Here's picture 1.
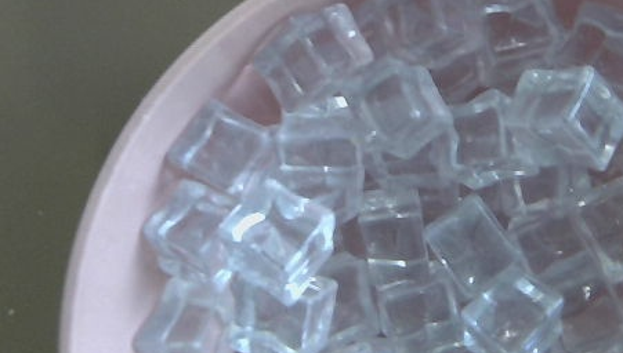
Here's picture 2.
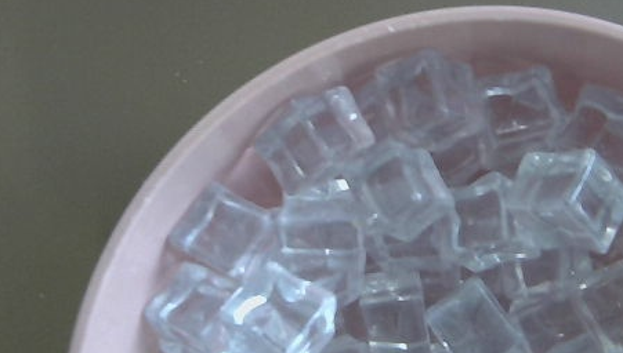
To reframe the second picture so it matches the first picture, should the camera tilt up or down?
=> down
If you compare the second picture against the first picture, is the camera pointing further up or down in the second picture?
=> up
